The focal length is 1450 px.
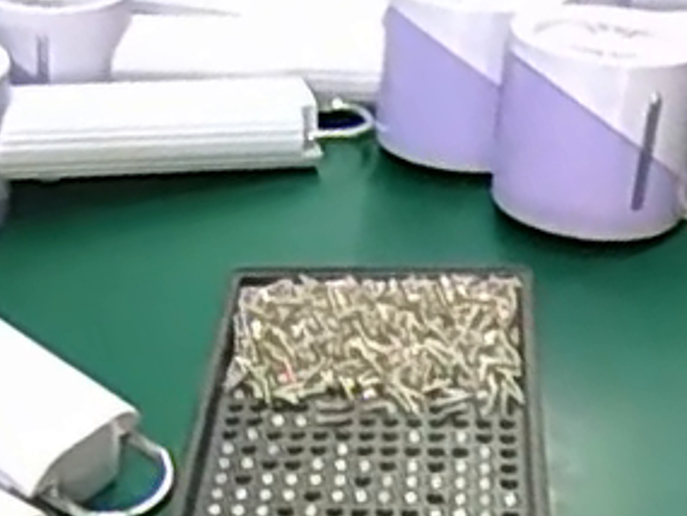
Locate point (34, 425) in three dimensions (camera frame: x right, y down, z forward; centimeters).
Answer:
(-8.1, 4.4, 37.8)

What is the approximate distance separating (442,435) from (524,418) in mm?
22

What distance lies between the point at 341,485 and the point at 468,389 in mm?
50

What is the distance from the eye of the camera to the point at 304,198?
1.765ft

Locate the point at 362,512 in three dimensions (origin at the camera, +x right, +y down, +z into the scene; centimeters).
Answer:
(0.5, 6.2, 35.8)

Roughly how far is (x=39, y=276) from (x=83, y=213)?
1.17 inches

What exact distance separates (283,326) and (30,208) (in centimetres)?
14.2

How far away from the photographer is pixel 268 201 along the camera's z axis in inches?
21.12

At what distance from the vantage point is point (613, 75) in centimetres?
45.7

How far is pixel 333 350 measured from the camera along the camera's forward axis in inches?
16.16

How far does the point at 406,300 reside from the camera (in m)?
0.42

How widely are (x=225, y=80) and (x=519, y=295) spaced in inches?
7.11

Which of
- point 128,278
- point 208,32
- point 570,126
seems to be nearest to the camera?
point 570,126

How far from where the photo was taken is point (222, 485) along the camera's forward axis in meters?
0.37

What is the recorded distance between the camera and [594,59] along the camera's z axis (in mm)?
461

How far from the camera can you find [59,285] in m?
0.51

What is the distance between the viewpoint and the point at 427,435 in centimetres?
38.5

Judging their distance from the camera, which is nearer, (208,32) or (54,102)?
(54,102)

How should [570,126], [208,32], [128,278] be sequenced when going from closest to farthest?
1. [570,126]
2. [128,278]
3. [208,32]

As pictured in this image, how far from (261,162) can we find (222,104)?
0.03 m

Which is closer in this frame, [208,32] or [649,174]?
[649,174]

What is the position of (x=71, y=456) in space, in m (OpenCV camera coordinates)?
(-0.070, 0.051, 0.369)
